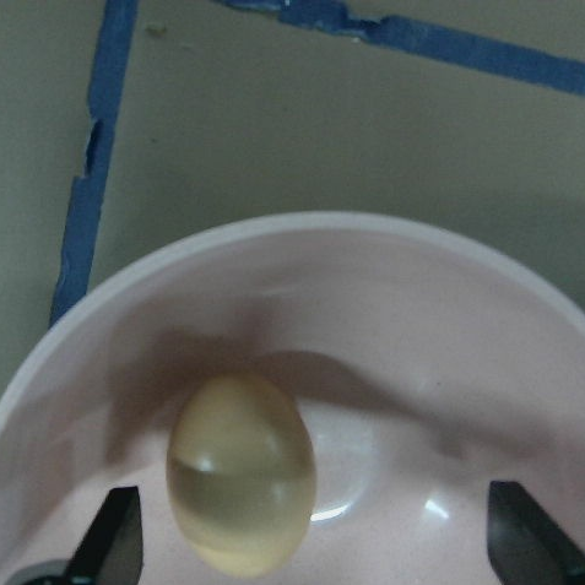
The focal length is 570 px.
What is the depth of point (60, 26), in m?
0.168
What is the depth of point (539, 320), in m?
0.119
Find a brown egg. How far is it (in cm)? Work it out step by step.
Pixel: (240, 491)
Edges: (167, 476), (315, 476)
Span in pixels = 315 - 167 = 148 px
Actual span: about 4.1 cm
Depth = focal length * actual span / span in pixels = 570 * 4.1 / 148 = 15.8 cm
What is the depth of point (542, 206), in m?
0.177
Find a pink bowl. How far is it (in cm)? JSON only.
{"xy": [421, 319], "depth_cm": 15.6}
